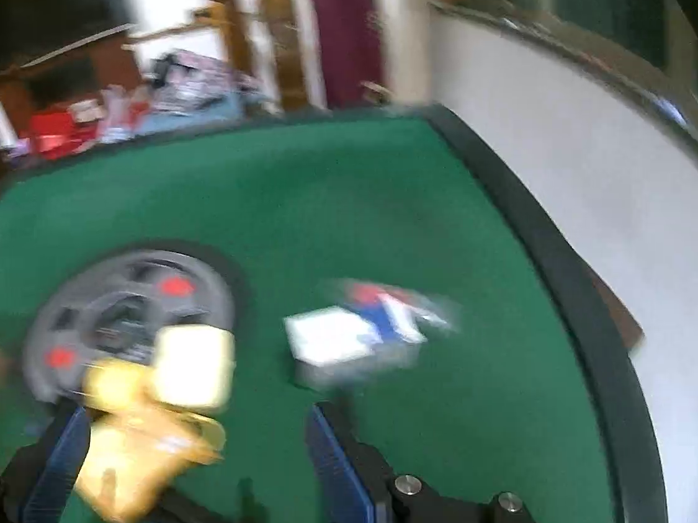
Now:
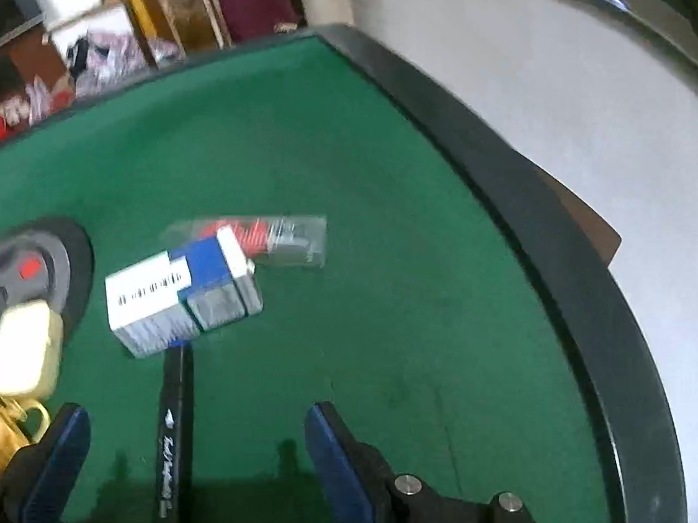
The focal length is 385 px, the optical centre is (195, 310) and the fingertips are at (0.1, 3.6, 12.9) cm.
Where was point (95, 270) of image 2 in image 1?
[254, 305]
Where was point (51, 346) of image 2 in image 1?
[229, 368]
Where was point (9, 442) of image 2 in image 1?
[194, 452]
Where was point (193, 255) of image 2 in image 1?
[373, 316]
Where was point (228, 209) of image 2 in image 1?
[370, 276]
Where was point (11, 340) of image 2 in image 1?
[180, 355]
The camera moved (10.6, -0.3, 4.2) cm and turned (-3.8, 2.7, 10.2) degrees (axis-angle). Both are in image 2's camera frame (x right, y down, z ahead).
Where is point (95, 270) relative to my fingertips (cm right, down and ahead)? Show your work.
Same point in image 1: (254, 305)
Lens distortion: small
Corrected for the turn = (254, 305) rotated by (3.8, -2.7, -10.2) degrees = (232, 271)
Parallax in x = 232 - 95 = 137 px
Pixels from centre = 232 - 195 = 37 px
Depth = (focal length * move right - pixels from centre * move ahead) / parallax = (385 * 10.6 - 37 * 4.2) / 137 = (4081 - 155.4) / 137 = 3925.6 / 137 = 28.7 cm
Right of the camera: about -7.6 cm
Down from the camera: about -3.0 cm
Offset = (right, down, depth) - fingertips = (-7.6, -3.0, 28.7) - (0.1, 3.6, 12.9) = (-7.7, -6.6, 15.8) cm
Would closing now pinch that exact spot? no
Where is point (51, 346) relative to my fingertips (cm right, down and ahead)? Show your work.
Same point in image 1: (229, 368)
Lens distortion: small
Corrected for the turn = (229, 368) rotated by (3.8, -2.7, -10.2) degrees = (218, 337)
Parallax in x = 218 - 51 = 167 px
Pixels from centre = 218 - 195 = 23 px
Depth = (focal length * move right - pixels from centre * move ahead) / parallax = (385 * 10.6 - 23 * 4.2) / 167 = (4081 - 96.6) / 167 = 3984.4 / 167 = 23.9 cm
Right of the camera: about -9.4 cm
Down from the camera: about 2.4 cm
Offset = (right, down, depth) - fingertips = (-9.4, 2.4, 23.9) - (0.1, 3.6, 12.9) = (-9.5, -1.2, 11.0) cm
Would closing now pinch that exact spot? no
